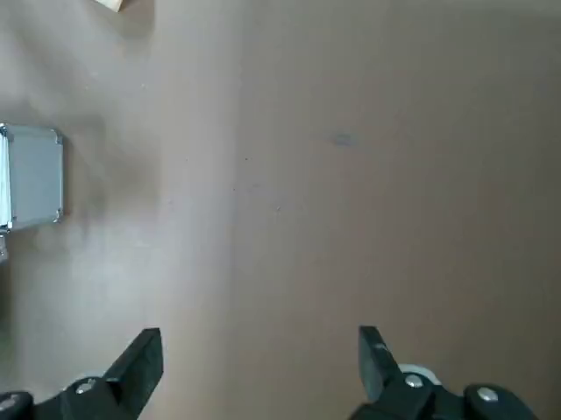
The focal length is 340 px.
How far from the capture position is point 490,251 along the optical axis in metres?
0.569

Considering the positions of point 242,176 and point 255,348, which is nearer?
point 242,176

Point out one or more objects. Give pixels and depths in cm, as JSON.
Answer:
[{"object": "kit", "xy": [31, 175], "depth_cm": 52.5}]

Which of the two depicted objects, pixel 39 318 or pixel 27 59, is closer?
pixel 27 59

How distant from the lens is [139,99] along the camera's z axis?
1.882ft

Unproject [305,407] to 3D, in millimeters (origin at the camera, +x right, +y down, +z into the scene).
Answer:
(45, 372, 639)

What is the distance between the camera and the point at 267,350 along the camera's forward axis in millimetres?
627

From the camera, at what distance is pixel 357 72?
541mm

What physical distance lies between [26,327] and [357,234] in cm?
66.1

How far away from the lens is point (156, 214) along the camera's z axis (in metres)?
0.603

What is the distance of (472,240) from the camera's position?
56.9 centimetres

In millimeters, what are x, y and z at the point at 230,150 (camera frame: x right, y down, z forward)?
(-86, -103, 575)

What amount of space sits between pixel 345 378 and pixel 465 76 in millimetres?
557

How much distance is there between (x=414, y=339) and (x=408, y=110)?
39.7 cm

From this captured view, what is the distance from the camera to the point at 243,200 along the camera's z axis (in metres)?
0.587

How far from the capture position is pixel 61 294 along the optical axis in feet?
2.108

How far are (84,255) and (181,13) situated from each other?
0.458 metres

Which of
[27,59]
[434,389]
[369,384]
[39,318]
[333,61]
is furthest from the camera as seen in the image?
[39,318]
